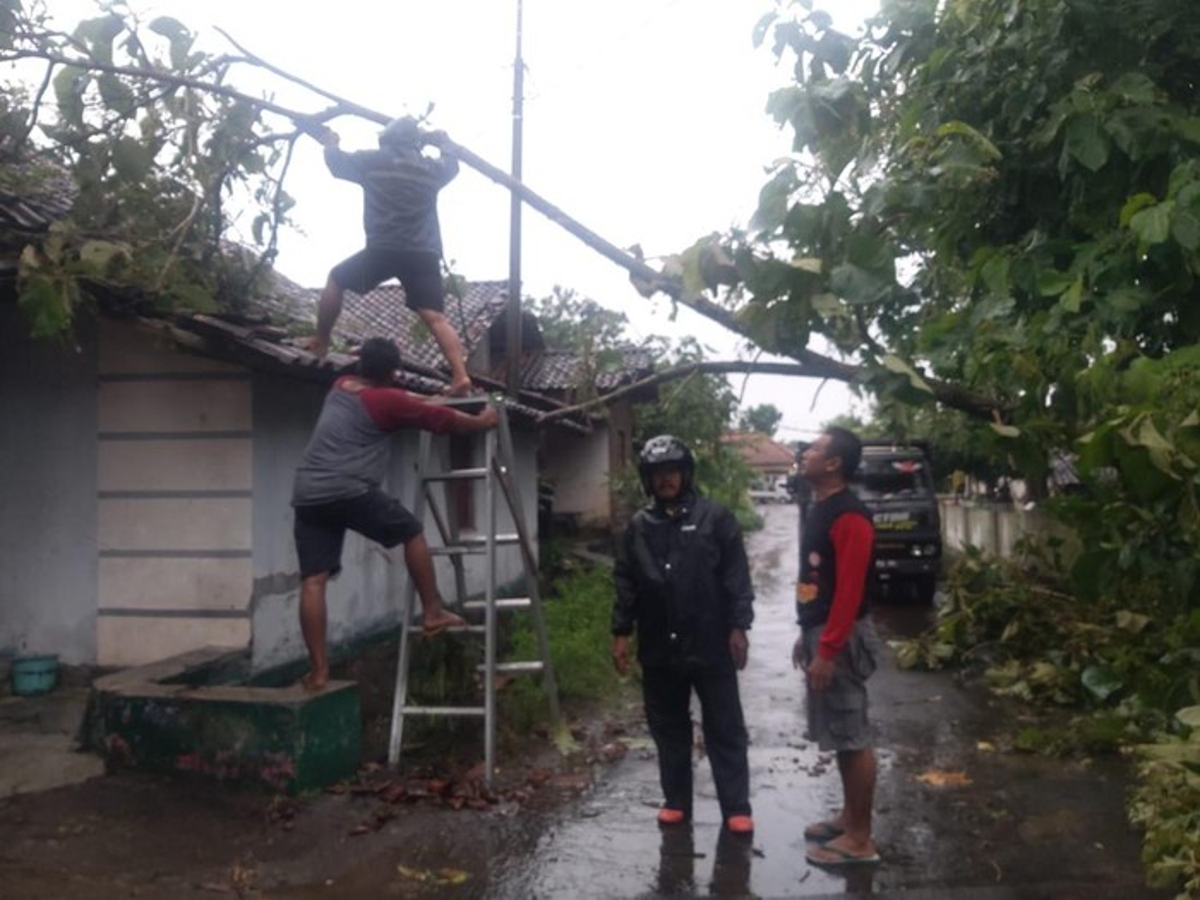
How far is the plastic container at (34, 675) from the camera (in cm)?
811.7
